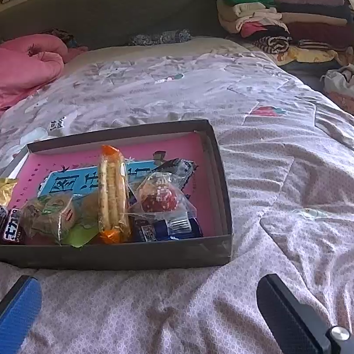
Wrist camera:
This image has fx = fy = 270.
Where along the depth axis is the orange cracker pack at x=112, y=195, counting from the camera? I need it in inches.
9.1 inches.

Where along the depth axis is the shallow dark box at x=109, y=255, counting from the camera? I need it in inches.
8.9 inches.

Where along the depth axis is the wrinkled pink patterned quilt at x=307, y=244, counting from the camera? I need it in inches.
8.7 inches.

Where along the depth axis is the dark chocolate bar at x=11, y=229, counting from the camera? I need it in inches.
10.7 inches.

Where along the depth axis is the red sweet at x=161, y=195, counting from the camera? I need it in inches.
8.8 inches.

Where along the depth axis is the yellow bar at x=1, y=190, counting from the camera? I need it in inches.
12.3 inches.

